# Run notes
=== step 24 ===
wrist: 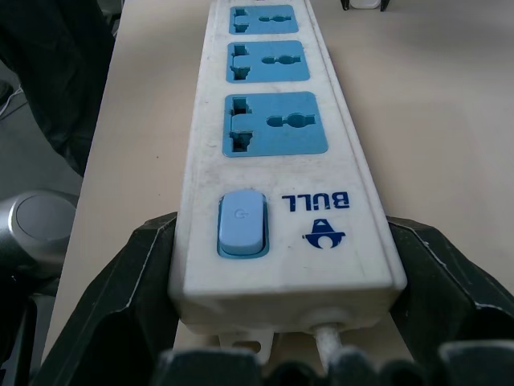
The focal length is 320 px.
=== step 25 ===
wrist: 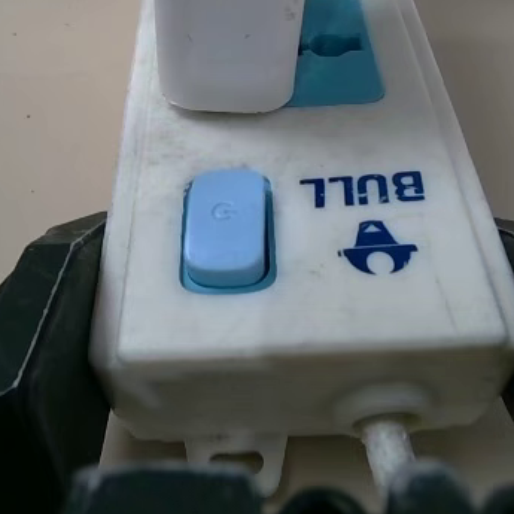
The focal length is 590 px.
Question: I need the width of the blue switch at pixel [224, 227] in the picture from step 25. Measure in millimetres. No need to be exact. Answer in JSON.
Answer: {"answer_mm": 12}

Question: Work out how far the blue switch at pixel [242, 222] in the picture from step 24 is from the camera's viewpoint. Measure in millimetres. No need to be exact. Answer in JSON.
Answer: {"answer_mm": 76}

